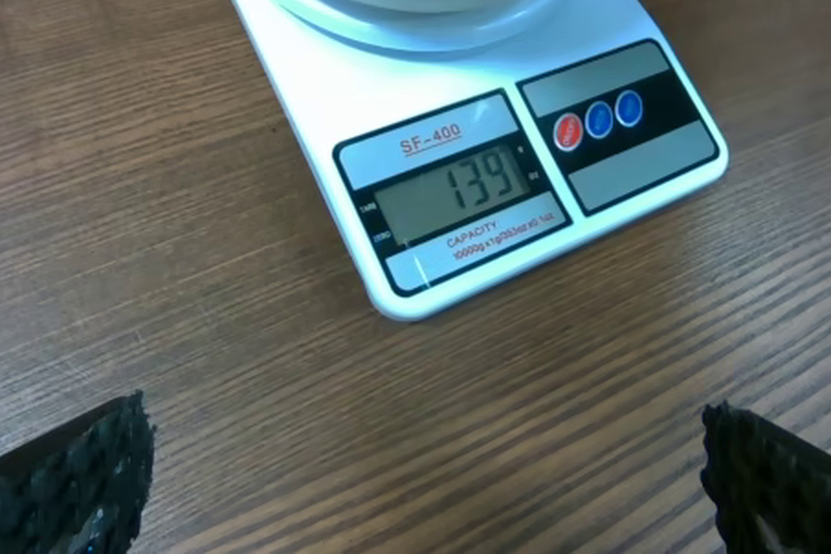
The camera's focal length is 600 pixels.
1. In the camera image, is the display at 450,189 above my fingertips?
yes
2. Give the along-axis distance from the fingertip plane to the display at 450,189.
11.4 cm
